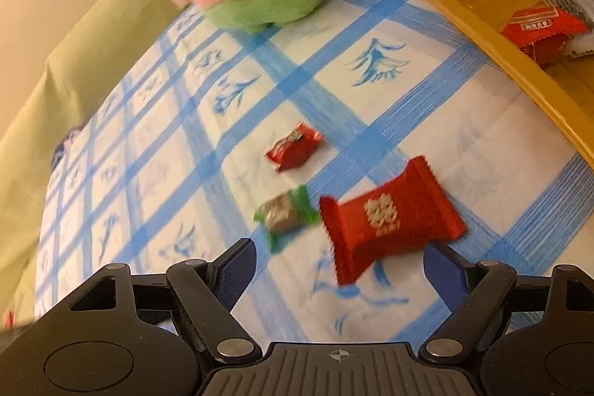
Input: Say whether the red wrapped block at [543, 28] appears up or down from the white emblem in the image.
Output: up
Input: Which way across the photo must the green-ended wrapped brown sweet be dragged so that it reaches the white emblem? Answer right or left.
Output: right
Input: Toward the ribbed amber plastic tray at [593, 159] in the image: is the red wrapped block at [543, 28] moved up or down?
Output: down
